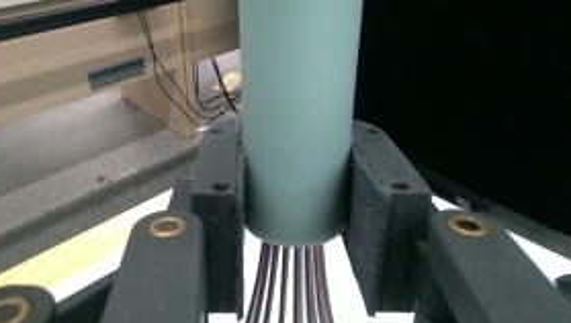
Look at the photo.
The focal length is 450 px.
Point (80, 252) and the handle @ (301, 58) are 512 millimeters apart.
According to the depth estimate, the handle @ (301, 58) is 79 millimeters from the camera.
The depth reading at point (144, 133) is 1889 millimeters.
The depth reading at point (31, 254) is 1314 millimeters.
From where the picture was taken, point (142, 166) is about 1695 millimeters away.
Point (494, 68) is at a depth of 961 millimeters.
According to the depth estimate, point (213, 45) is 1731 millimeters from the camera.
